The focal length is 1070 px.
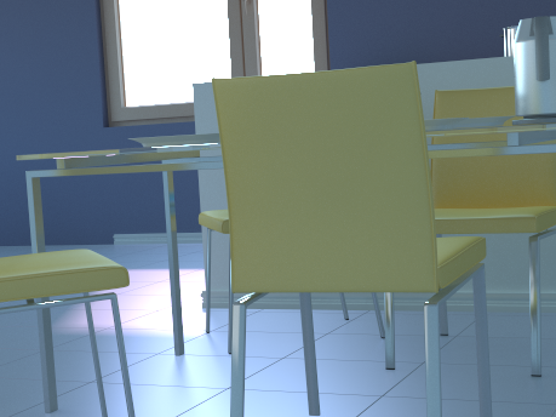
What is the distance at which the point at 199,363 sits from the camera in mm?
2892

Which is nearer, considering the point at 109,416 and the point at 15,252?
the point at 109,416

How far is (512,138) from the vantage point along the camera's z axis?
197 cm

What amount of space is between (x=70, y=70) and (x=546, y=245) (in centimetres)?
394

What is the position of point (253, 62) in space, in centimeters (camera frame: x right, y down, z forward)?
(-14, -83, 613)

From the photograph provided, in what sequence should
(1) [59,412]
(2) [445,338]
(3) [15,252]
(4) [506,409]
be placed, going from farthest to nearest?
(3) [15,252] → (2) [445,338] → (1) [59,412] → (4) [506,409]

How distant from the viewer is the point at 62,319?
148 inches

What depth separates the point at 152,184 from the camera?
6407 mm

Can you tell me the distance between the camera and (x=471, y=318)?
3.35 metres

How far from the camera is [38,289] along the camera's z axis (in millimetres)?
1910

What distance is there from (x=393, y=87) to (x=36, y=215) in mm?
1035

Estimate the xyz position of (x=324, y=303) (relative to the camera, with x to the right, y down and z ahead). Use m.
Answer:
(0.16, 0.33, 3.66)

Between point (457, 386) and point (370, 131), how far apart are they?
3.18 feet

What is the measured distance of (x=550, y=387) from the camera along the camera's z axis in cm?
242

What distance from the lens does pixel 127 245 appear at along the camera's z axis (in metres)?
6.43

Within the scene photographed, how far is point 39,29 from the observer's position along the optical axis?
21.7 ft

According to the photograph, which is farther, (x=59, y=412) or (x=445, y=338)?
(x=445, y=338)

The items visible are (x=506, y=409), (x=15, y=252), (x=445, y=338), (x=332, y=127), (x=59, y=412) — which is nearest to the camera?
(x=332, y=127)

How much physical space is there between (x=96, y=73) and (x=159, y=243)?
110 cm

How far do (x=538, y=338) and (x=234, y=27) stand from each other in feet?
13.0

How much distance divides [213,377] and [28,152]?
4.34 metres

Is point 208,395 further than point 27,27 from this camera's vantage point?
No

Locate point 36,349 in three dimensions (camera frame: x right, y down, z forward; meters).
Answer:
(-0.73, 0.43, 3.21)
